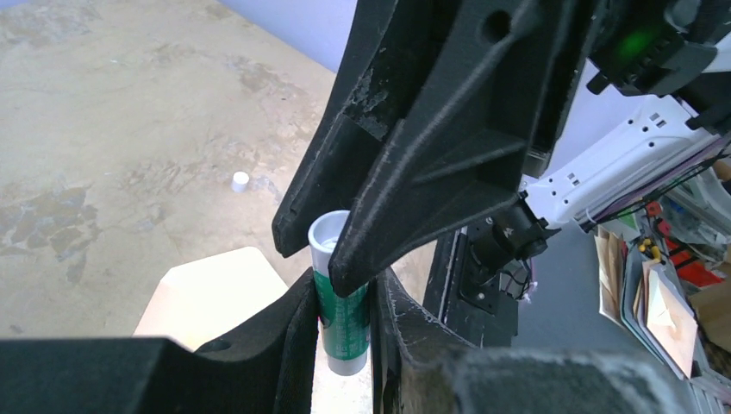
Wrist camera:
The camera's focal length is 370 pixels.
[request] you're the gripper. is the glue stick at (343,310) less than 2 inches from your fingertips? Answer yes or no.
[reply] Yes.
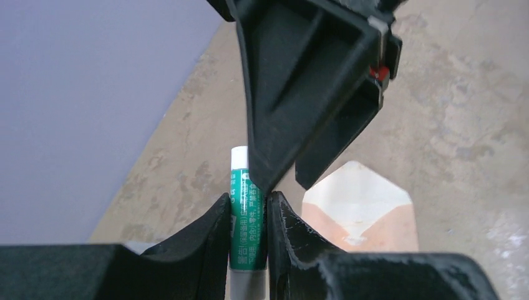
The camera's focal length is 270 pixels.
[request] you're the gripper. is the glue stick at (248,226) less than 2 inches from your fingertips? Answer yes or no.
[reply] Yes.
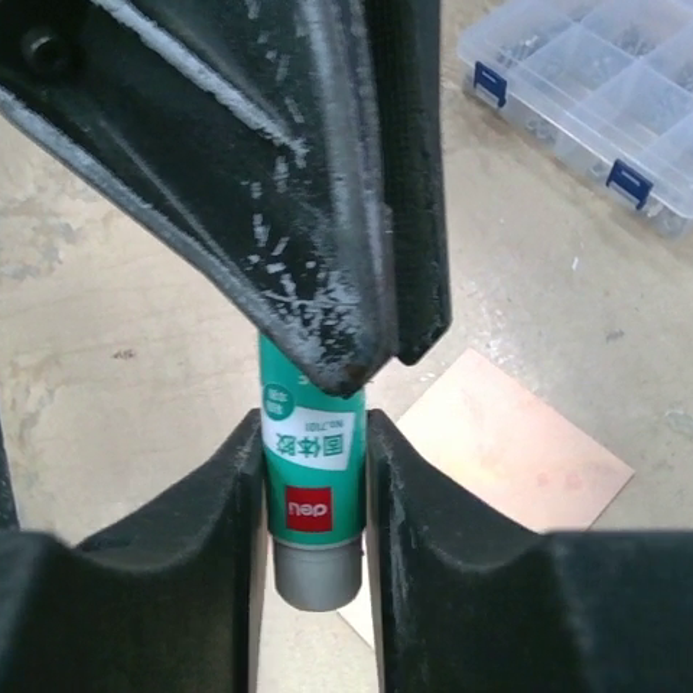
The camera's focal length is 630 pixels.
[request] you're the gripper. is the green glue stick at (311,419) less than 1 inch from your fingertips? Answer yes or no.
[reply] No.
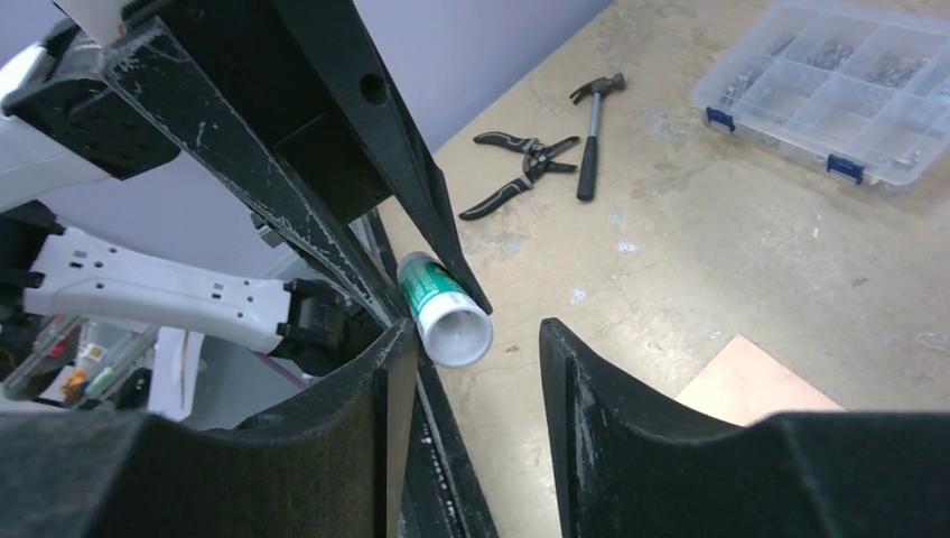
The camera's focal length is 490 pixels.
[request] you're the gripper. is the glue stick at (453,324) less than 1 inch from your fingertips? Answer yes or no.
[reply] Yes.
